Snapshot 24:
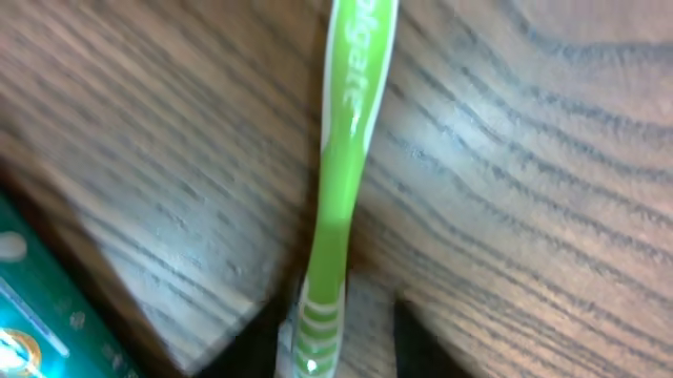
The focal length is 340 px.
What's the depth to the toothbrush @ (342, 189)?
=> 8.0 cm
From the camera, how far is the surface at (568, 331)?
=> 10.4 cm
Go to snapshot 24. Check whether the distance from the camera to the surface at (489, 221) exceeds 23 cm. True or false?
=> False
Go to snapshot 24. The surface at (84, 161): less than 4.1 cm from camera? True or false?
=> False
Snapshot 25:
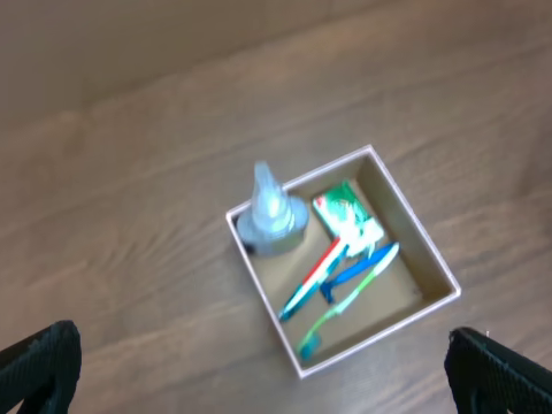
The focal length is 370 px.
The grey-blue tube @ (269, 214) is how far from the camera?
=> 36.1 cm
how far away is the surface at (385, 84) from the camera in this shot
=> 58.3 cm
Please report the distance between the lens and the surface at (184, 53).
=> 56.7 cm
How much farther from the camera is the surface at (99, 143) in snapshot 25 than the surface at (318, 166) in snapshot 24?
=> 48.1 cm
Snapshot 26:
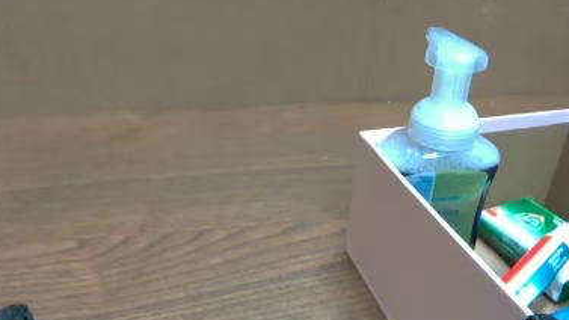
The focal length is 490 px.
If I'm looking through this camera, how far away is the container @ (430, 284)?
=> 26.0 cm
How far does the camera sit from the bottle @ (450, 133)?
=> 29.7 cm
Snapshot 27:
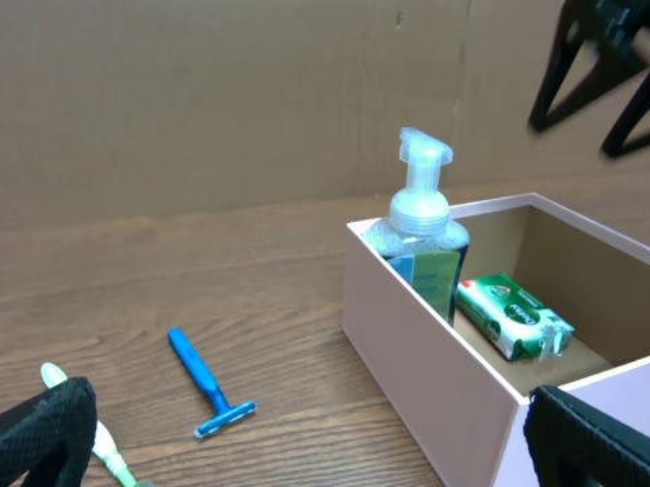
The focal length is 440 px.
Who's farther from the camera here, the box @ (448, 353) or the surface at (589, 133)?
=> The surface at (589, 133)
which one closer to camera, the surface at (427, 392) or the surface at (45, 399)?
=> The surface at (45, 399)
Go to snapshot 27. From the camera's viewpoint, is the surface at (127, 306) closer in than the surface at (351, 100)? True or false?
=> True
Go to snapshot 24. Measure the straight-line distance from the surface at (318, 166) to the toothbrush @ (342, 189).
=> 1.1 cm
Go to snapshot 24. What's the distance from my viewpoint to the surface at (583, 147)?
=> 8.8 cm
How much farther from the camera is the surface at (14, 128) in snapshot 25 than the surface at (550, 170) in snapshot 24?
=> 48.9 cm
